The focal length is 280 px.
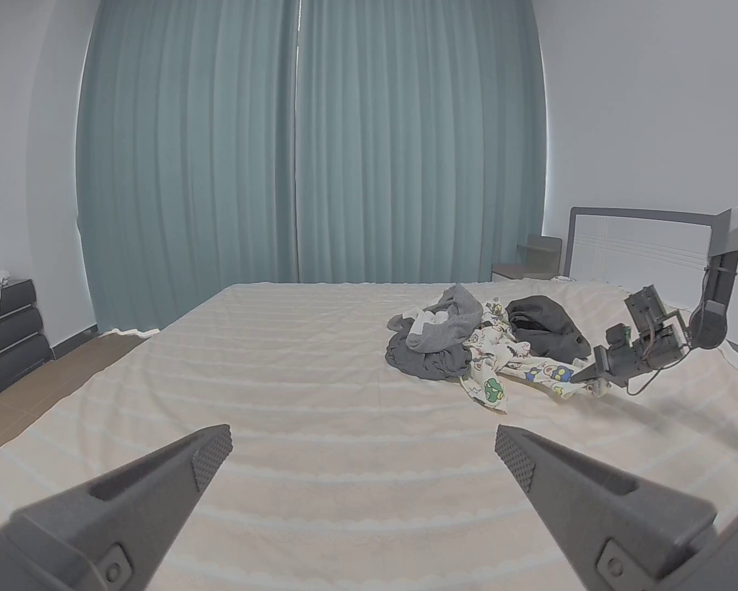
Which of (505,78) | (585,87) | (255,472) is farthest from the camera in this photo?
(505,78)

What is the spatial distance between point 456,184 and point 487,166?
26.6 centimetres

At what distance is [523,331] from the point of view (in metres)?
0.666

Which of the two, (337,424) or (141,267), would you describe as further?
(141,267)

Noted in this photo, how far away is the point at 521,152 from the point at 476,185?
445mm

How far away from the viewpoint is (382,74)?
1415 mm

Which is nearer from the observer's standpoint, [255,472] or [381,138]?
[255,472]

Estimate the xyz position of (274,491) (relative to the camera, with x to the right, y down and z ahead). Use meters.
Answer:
(-0.125, 0.261, 0.320)

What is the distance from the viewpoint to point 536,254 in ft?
5.685

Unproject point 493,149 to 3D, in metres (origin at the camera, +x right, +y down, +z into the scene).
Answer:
(0.809, -0.939, 1.621)

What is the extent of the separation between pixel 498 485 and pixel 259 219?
65.84 inches

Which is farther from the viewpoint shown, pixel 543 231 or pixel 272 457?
pixel 543 231

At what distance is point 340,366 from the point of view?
66.1 centimetres

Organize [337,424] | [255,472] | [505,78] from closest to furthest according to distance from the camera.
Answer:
[255,472], [337,424], [505,78]

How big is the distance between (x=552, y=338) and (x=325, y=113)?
5.217 ft

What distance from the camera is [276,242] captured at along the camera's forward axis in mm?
1625

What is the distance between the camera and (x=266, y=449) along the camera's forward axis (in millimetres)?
393

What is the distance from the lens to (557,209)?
5.282 ft

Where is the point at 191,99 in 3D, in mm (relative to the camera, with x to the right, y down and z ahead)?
(-1093, -1205, 1333)

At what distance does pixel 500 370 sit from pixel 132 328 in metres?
2.325

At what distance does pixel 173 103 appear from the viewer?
132.4cm

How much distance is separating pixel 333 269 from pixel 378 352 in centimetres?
105.1

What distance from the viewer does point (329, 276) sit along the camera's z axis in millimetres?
1715
